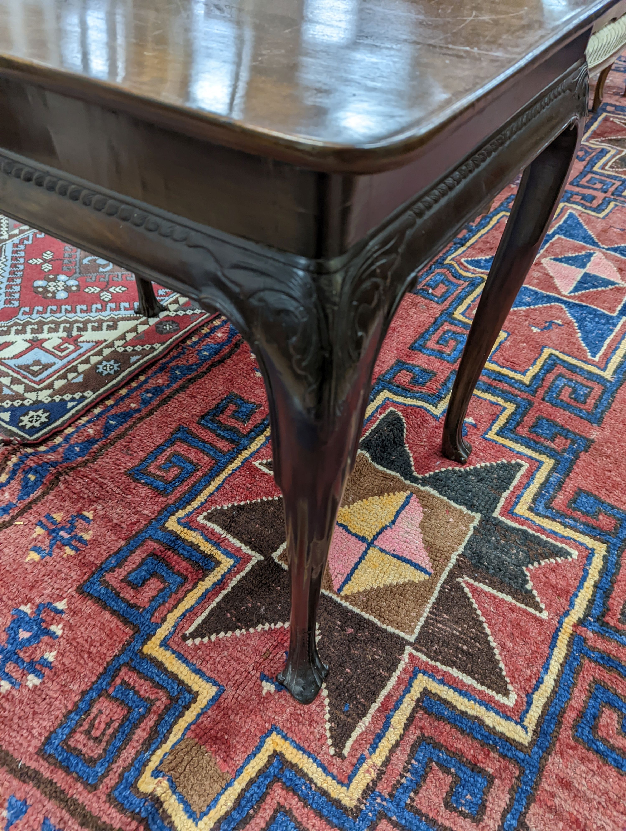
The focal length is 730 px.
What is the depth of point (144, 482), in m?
1.194
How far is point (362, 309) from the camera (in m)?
0.620
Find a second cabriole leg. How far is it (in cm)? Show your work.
Location: (509, 273)
Endpoints: (444, 453), (581, 119)
Size in the image = √((581 - 444)² + (453 - 119)²) = 361 px
True size ≈ 52.0 cm
Depth = focal length · true size / size in the image = 730 · 52.0 / 361 = 105.2 cm
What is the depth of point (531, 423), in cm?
134.8
